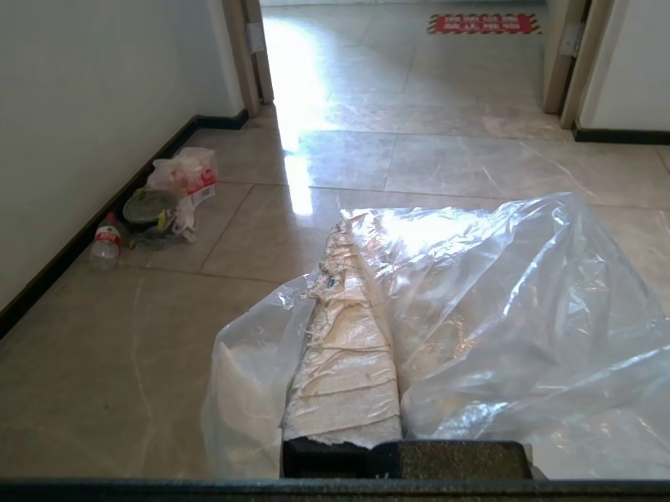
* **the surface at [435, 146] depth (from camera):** 1.5 m
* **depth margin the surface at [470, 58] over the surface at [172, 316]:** 1.1 m
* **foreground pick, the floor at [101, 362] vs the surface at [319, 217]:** The floor at [101, 362]
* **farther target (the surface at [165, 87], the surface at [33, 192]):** The surface at [165, 87]
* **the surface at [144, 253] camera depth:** 1.2 m
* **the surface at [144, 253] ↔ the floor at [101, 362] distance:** 0.3 m
